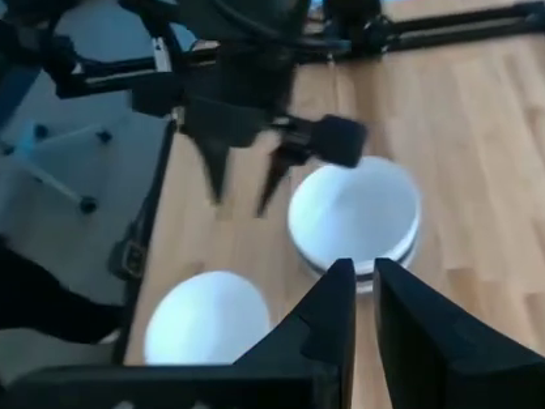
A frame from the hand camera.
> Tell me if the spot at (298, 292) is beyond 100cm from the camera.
No.
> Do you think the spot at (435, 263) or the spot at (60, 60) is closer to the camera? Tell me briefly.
The nearer one is the spot at (435, 263).
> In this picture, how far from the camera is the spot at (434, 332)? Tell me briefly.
It's about 6.4cm away.
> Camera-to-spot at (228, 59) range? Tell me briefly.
Depth: 33.8cm.
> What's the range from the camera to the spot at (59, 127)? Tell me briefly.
233.3cm.
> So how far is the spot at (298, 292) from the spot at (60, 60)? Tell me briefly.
Somewhere around 69.9cm.
